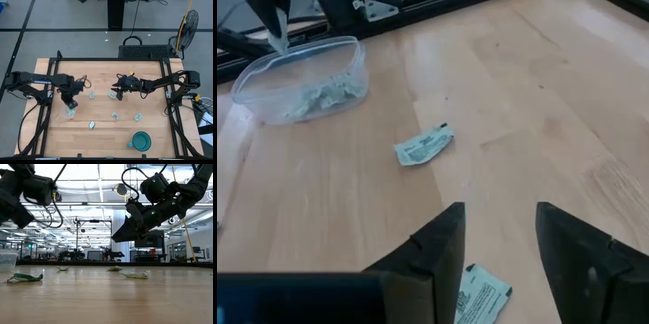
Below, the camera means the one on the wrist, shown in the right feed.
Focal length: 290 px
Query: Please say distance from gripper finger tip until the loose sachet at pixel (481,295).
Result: Approximately 9.5 centimetres
